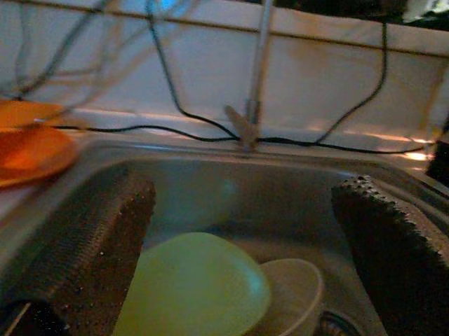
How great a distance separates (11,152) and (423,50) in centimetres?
67.2

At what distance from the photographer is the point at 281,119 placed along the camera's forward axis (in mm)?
559

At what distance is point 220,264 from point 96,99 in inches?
14.26

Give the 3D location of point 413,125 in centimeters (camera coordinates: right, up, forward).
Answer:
(39.8, 9.5, 58.5)

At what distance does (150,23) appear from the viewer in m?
0.449

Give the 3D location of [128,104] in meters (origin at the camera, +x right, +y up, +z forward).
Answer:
(-0.177, 0.122, 0.514)

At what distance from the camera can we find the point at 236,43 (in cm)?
47.8

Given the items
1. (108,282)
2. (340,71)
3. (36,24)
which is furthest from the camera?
(340,71)

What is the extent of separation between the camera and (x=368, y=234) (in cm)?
8.2

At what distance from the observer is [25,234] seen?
241 mm

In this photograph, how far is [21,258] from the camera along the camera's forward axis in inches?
8.92

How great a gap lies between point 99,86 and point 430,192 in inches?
22.84

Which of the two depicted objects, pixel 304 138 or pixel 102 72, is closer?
pixel 102 72

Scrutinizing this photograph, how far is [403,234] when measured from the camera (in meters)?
0.069

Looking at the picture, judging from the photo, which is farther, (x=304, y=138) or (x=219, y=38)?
(x=304, y=138)

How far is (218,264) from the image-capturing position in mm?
424

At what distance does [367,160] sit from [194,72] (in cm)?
36.5
